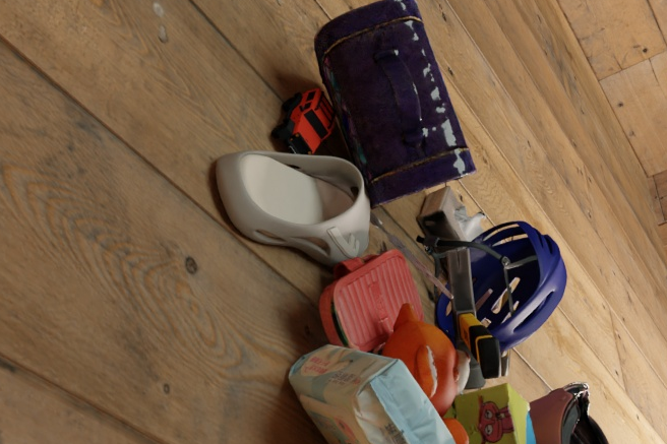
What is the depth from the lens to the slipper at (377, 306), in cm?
99.4
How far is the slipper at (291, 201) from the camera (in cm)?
96.2
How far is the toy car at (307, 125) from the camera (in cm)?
102.6
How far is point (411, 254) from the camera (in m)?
1.094
